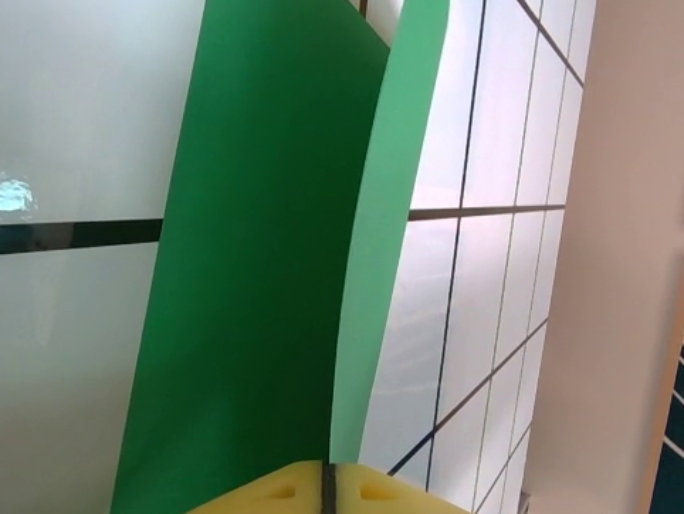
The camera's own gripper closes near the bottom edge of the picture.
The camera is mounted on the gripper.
Q1. lateral/vertical alignment correction for the green paper near (236, 375)
A1. left: 1.8 cm, then up: 0.8 cm

Q2. Would moving the gripper 3.5 cm in its pointing direction leave it still before the green paper near (236, 375)?
a: No
b: Yes
A2. a

